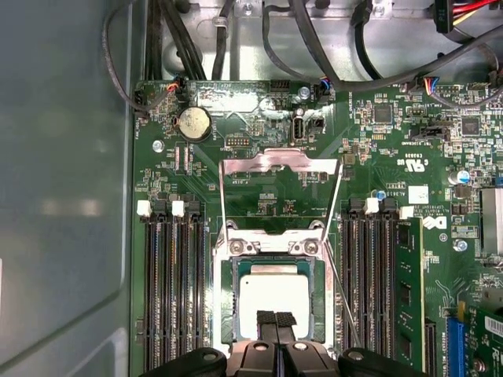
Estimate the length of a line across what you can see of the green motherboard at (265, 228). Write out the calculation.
Physical span ≈ 22.5 cm
Edge pixels: (133, 228), (482, 228)
Span in the image = 482 − 133 = 349 px
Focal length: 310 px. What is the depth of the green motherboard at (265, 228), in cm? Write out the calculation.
Depth = focal length × physical span ÷ span in the image = 310 × 22.5 ÷ 349 = 20.0 cm
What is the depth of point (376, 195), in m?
0.20
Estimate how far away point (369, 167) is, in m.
0.20
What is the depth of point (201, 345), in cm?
19.4
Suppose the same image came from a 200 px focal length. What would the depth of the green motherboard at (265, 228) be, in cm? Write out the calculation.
Depth = focal length × physical span ÷ span in the image = 200 × 22.5 ÷ 349 = 12.9 cm
